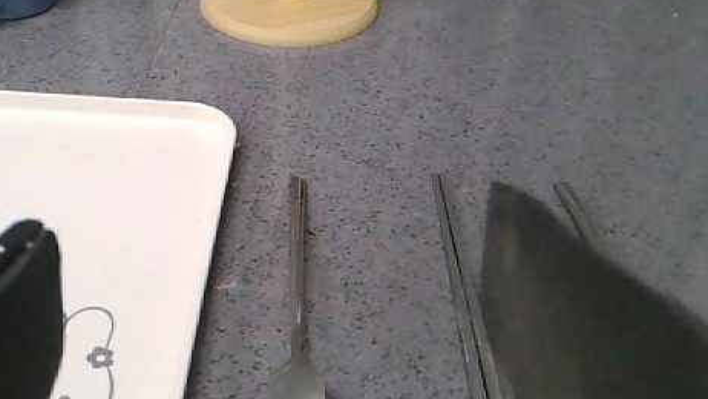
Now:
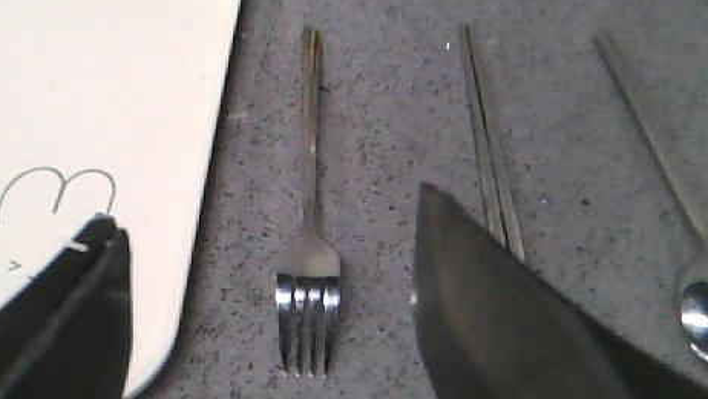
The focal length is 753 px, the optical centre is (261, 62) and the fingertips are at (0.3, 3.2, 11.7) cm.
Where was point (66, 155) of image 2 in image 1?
[69, 294]
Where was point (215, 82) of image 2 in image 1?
[209, 225]
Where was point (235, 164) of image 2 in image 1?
[226, 302]
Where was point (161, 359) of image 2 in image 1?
out of view
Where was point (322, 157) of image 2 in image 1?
[309, 295]
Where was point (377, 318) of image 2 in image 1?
out of view
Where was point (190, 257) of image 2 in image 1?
[185, 385]
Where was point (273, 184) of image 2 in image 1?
[263, 321]
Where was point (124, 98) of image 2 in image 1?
[124, 241]
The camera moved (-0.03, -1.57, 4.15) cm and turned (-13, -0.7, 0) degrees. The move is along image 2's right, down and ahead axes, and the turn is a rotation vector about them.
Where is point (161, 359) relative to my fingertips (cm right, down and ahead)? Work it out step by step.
In image 1: out of view, so can't triangulate
Depth ≈ 25.9 cm
Right of the camera = (x - centre x) · depth / focal length = (161 - 261) · 25.9 / 753 = -3.4 cm
Down from the camera = (y - centre y) · depth / focal length = (359 - 62) · 25.9 / 753 = 10.2 cm
Offset = (right, down, depth) - fingertips = (-3.4, 10.2, 25.9) - (0.3, 3.2, 11.7) = (-3.7, 7.0, 14.2) cm
Between the fingers? no
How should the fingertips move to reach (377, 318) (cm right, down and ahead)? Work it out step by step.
In image 1: out of view, so can't triangulate
Depth ≈ 28.5 cm
Right of the camera = (x - centre x) · depth / focal length = (377 - 261) · 28.5 / 753 = 4.4 cm
Down from the camera = (y - centre y) · depth / focal length = (318 - 62) · 28.5 / 753 = 9.7 cm
Offset = (right, down, depth) - fingertips = (4.4, 9.7, 28.5) - (0.3, 3.2, 11.7) = (4.1, 6.5, 16.8) cm
Between the fingers? no
